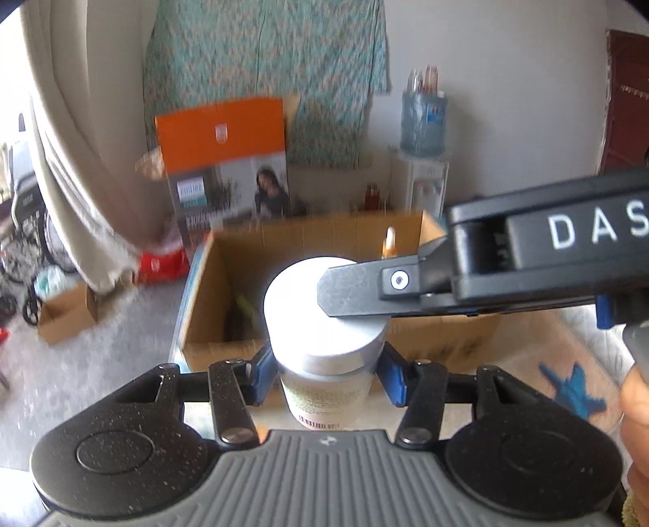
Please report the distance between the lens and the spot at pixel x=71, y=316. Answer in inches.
That's 39 inches.

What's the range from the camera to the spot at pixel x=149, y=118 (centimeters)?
The spot at pixel x=149, y=118 sits about 137 centimeters away.

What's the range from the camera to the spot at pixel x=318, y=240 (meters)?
It's 0.45 meters away.

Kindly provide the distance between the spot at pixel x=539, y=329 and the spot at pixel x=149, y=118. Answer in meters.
About 1.97 meters, straight-line.

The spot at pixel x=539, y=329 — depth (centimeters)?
The depth is 39 centimeters.

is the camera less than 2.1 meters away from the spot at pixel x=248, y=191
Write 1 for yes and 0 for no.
1

